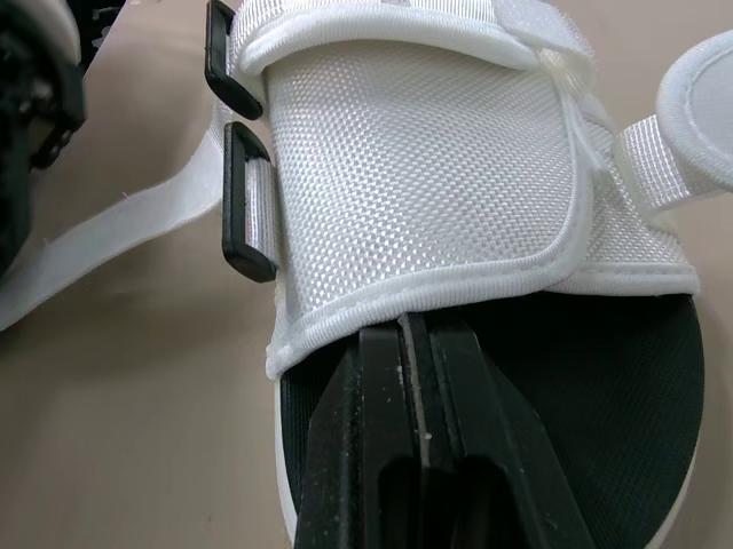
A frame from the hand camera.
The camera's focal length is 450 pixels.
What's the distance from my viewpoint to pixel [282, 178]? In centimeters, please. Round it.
10cm
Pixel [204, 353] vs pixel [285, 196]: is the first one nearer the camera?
No
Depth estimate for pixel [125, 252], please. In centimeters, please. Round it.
17cm
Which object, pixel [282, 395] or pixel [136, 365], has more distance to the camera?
Pixel [136, 365]
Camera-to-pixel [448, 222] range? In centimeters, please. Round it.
9cm
